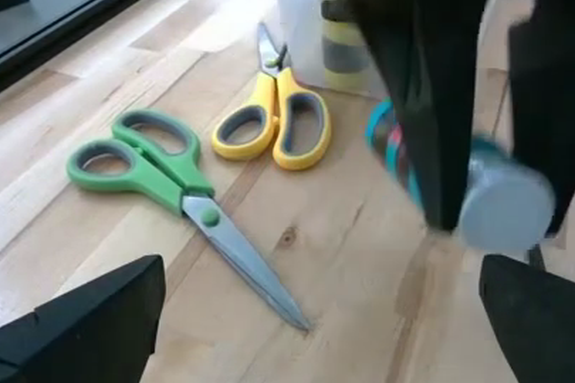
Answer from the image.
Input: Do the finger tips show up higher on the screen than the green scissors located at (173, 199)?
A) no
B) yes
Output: A
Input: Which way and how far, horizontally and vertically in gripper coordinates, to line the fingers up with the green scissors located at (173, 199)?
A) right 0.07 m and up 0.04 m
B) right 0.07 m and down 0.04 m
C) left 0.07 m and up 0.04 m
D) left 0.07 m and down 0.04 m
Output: D
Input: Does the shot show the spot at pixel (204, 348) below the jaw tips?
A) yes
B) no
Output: A
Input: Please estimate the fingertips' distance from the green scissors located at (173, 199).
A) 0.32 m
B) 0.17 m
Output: B
